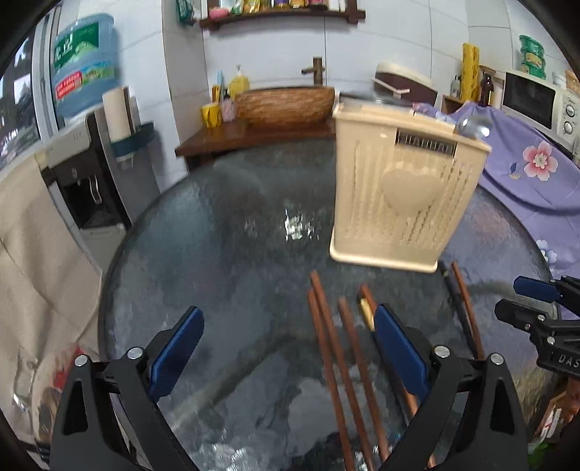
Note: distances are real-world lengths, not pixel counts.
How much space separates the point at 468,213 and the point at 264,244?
36.7cm

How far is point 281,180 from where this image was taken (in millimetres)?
398

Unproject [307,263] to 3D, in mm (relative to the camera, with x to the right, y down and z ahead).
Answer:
(20, 22, 247)

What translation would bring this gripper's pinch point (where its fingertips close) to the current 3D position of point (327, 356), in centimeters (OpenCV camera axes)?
(3.2, 5.9, 3.6)

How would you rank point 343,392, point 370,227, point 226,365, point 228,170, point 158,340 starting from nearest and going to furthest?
1. point 158,340
2. point 343,392
3. point 226,365
4. point 370,227
5. point 228,170

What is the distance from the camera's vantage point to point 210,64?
0.78 metres

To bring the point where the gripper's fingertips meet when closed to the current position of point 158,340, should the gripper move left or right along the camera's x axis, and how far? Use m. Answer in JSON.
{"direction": "left", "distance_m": 0.054}

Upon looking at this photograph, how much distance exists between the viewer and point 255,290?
222 millimetres

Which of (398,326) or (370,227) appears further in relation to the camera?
(370,227)

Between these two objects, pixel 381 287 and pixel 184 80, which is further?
pixel 184 80

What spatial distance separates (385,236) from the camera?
0.682ft

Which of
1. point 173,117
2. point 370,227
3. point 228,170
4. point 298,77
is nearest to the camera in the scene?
point 370,227

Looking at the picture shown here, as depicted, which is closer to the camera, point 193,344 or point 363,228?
point 193,344

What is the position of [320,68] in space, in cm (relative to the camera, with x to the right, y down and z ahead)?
(13.9, -78.5, 76.2)

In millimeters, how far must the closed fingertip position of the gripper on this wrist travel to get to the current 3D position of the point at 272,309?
81

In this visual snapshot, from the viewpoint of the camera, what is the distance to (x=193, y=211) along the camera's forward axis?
339 mm

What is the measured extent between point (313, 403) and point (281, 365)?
0.137ft

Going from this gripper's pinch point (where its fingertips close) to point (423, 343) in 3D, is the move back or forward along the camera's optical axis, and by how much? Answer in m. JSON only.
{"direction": "back", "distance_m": 0.060}

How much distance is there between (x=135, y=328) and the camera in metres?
0.18

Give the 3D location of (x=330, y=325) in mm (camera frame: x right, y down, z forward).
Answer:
(36, 73, 186)

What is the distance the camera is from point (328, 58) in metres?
0.78

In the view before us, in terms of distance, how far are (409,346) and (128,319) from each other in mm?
261

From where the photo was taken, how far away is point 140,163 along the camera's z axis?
26.34 inches

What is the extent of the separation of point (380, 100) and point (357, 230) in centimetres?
62.7

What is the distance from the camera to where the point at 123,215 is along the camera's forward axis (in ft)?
2.00

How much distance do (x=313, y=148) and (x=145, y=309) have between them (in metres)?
0.51

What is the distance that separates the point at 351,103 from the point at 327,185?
0.47m
